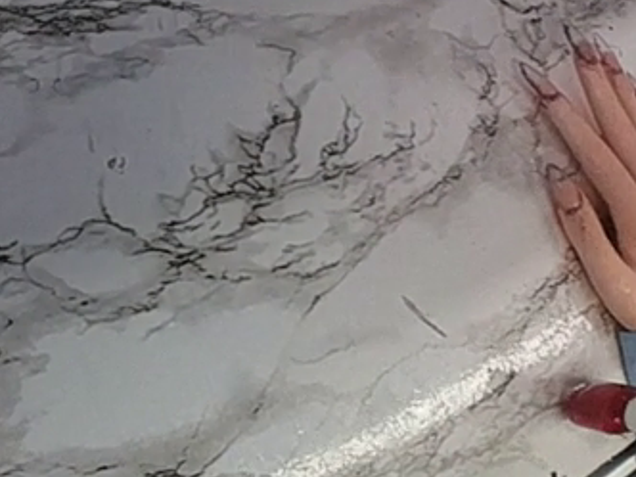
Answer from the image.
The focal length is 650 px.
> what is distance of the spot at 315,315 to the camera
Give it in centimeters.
27.9 cm
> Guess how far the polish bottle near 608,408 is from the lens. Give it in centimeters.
27.7 cm
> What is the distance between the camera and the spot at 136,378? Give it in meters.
0.258 m
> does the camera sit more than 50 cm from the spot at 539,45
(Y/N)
N
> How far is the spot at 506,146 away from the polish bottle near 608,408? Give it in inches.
5.3 in
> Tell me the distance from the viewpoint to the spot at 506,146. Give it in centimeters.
30.9 cm
